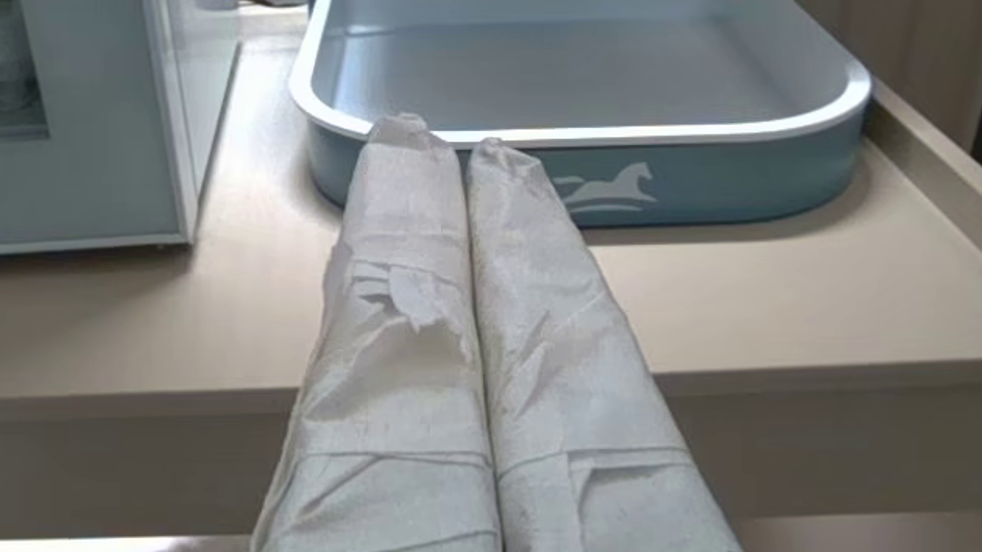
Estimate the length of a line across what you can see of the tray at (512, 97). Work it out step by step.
True size ≈ 32.8 cm
Edge pixels: (299, 106), (870, 84)
Size in pixels = √((870 - 299)² + (106 - 84)²) = 571 px
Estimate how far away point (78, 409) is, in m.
0.46
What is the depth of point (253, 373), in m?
0.47
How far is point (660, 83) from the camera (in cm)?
73.1
